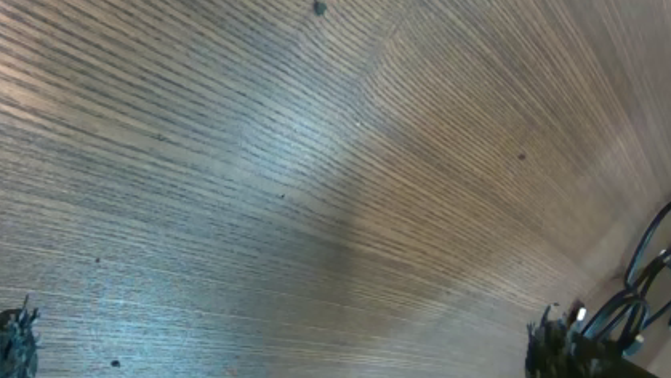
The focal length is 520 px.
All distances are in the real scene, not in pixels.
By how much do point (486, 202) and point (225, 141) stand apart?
0.179 m

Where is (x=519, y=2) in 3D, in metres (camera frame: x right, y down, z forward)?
(0.081, -0.083, 0.234)

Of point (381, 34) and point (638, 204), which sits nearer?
point (381, 34)

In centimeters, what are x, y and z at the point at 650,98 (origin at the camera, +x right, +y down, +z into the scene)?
(21.6, -6.3, 37.2)

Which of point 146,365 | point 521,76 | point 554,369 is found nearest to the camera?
point 554,369

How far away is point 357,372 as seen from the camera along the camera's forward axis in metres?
0.307

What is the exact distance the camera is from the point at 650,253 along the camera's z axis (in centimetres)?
56.0

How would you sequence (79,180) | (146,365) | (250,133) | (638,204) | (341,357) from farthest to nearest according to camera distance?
(638,204)
(341,357)
(146,365)
(250,133)
(79,180)

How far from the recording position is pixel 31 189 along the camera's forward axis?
0.140m

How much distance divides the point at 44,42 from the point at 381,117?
130mm

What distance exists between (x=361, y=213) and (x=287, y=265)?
41 millimetres

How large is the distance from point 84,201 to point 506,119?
208mm

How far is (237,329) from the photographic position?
0.224 metres

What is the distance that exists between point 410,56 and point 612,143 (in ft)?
0.746

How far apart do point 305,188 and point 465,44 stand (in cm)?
9.3

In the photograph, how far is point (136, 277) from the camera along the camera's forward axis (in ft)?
0.584

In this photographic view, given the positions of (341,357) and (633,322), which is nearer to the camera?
(341,357)

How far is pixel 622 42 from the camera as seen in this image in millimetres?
309

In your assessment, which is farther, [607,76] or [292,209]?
[607,76]

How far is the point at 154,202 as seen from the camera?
0.167m

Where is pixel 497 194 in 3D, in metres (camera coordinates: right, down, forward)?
(0.091, 0.003, 0.306)

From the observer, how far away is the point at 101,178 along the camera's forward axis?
152 mm

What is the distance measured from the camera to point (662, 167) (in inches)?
17.90
